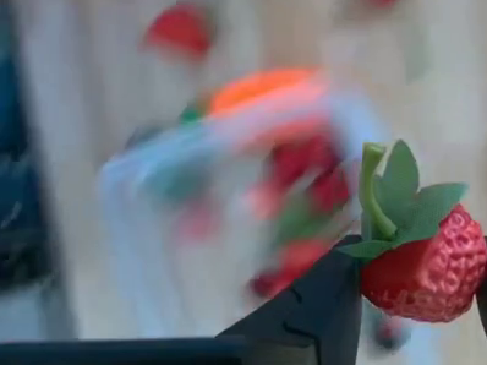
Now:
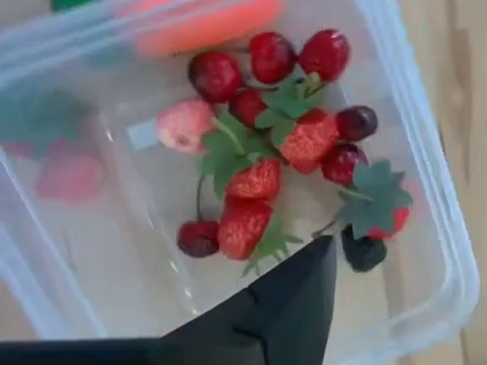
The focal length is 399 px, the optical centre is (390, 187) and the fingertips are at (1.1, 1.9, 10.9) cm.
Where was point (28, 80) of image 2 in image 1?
[166, 170]
